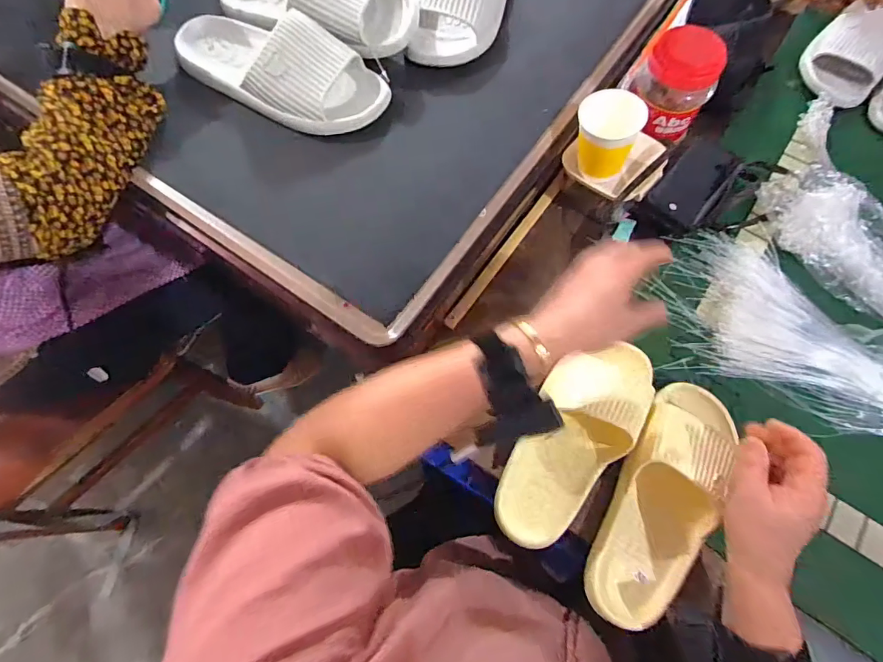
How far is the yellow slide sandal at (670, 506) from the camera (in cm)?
45.6
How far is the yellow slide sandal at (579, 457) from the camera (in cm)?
48.2
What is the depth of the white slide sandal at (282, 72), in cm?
52.7
